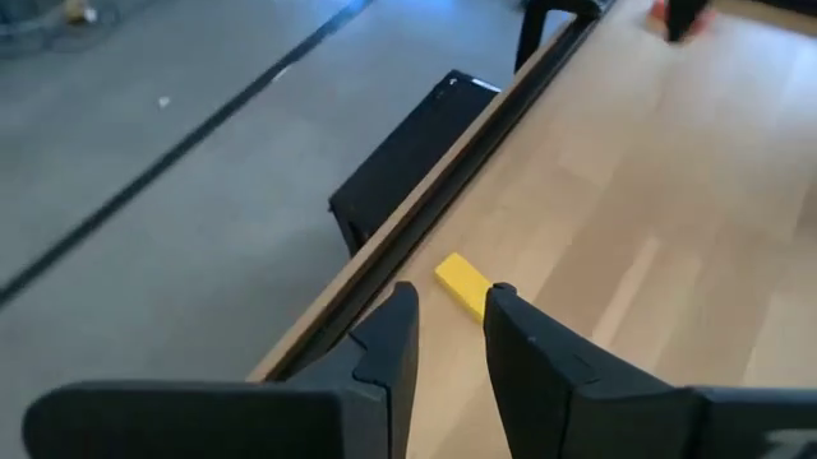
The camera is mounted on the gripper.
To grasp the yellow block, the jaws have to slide right.
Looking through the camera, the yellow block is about 30.9 cm away.
